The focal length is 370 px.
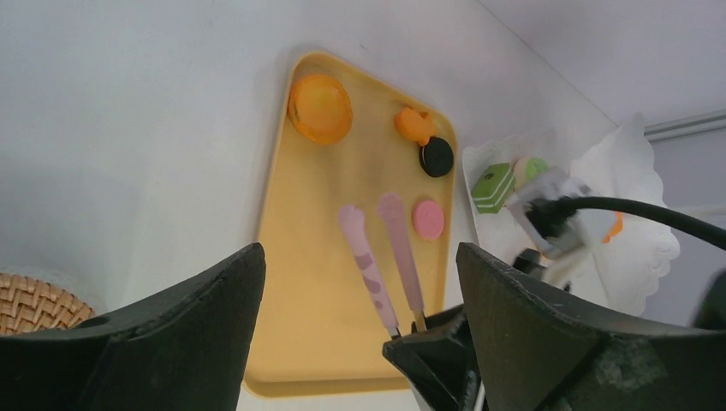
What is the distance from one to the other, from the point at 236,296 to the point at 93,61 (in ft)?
0.79

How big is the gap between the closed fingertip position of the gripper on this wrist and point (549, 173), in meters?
0.10

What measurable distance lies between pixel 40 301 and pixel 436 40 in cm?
45.9

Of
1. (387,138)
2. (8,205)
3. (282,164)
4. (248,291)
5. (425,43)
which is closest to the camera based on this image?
(248,291)

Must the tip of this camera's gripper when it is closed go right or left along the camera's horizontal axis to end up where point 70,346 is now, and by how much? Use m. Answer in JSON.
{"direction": "left", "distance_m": 0.039}

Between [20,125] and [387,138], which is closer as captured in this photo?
[20,125]

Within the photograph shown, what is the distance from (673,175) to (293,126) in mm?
802

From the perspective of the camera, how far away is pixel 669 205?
732 mm

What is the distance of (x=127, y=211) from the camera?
0.840 ft

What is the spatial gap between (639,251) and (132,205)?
20.64 inches

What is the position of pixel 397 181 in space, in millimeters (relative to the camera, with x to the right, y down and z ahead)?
(36, -28, 404)

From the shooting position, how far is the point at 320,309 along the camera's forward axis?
33.6cm

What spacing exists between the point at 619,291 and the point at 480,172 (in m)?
0.21

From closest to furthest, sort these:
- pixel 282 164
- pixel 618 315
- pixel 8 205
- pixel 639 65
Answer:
pixel 618 315 → pixel 8 205 → pixel 282 164 → pixel 639 65

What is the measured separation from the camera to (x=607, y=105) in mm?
720

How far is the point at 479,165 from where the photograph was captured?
48.7 cm

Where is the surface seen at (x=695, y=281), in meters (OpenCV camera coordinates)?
(0.605, 0.136, 0.666)

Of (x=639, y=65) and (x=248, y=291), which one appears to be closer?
(x=248, y=291)

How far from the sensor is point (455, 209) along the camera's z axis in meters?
0.46

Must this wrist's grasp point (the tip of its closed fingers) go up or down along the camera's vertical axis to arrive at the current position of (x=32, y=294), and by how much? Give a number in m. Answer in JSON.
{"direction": "down", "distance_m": 0.020}

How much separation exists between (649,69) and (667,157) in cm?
25.0

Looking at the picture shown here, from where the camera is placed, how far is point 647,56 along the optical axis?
0.58 metres

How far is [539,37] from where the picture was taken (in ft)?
1.87

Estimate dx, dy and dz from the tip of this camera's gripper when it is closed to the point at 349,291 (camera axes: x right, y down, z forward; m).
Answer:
(-0.013, 0.064, 0.206)

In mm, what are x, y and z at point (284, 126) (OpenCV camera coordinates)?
(-72, -73, 331)

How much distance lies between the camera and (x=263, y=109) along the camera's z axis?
322mm

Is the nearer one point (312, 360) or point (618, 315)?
point (618, 315)
